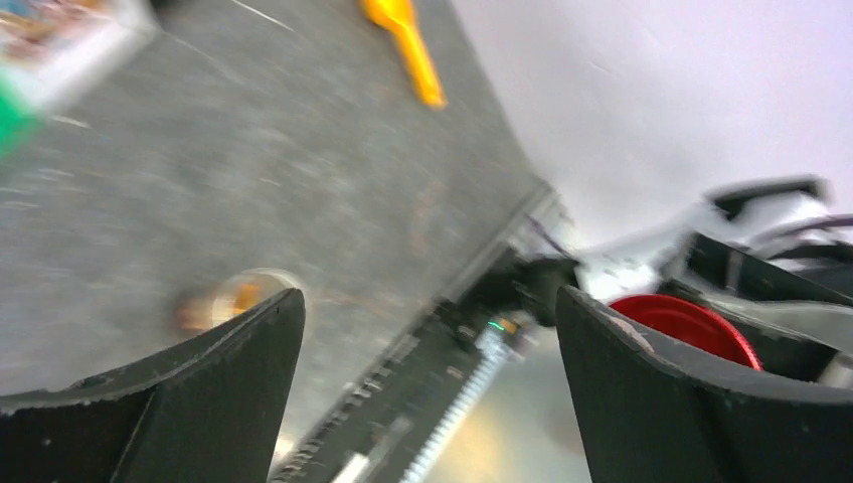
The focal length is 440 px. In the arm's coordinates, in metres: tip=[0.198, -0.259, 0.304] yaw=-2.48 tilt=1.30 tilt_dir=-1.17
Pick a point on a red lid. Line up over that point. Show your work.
Red lid: pixel (667, 314)
Going straight down, the gripper lands at: (183, 346)
Offset right in the image ≈ 0.071 m
Offset up in the image ≈ -0.005 m (measured parallel to the ground, though from here the point appears above the landing spot)
Image right, in the arm's axes = (cos(yaw), sin(yaw)) = (cos(-2.48), sin(-2.48)) = (-0.789, -0.614)
Image up, in the arm's axes = (-sin(yaw), cos(yaw)) = (0.614, -0.789)
Move = offset right * image right + offset up * image up = 0.071 * (-0.789, -0.614) + (-0.005) * (0.614, -0.789) = (-0.059, -0.040) m
Goal = tip + move = (0.198, -0.259) + (-0.059, -0.040) = (0.139, -0.299) m
Length of the move = sqrt((-0.059)^2 + (-0.040)^2) = 0.071 m
Lined up before the move (within 0.02 m)? 0.071 >= 0.02, so no
